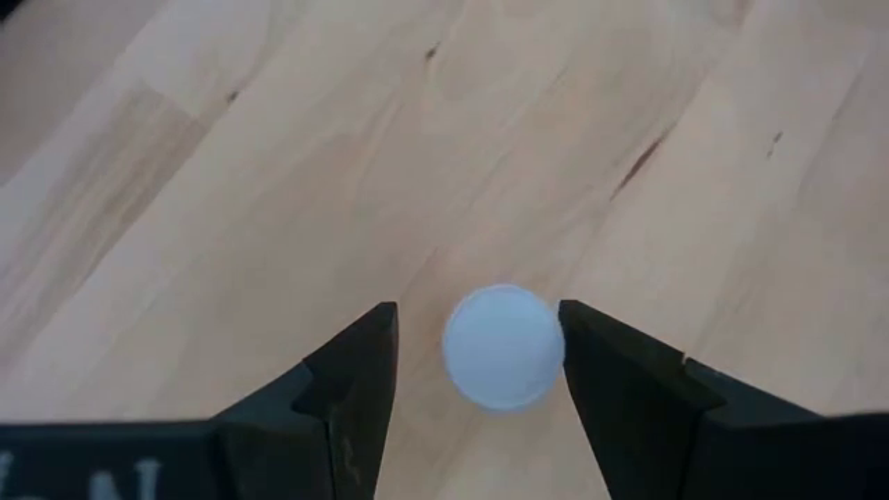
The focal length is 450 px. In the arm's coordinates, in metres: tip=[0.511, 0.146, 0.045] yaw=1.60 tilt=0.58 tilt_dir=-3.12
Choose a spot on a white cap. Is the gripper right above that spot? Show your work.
White cap: at (504, 340)
Where the gripper would land: (485, 322)
Offset right in the image ≈ 0.003 m
Offset up in the image ≈ -0.005 m
Image right, in the arm's axes = (cos(yaw), sin(yaw)) = (cos(1.60), sin(1.60)) = (-0.029, 1.000)
Image up, in the arm's axes = (-sin(yaw), cos(yaw)) = (-1.000, -0.029)
Move = offset right × image right + offset up × image up = 0.003 × (-0.029, 1.000) + (-0.005) × (-1.000, -0.029) = (0.005, 0.003) m
Goal = tip + move = (0.511, 0.146) + (0.005, 0.003) = (0.516, 0.149) m
Length of the move = √(0.005² + 0.003²) = 0.006 m
Lined up (within 0.02 m)? 0.006 < 0.02, so yes
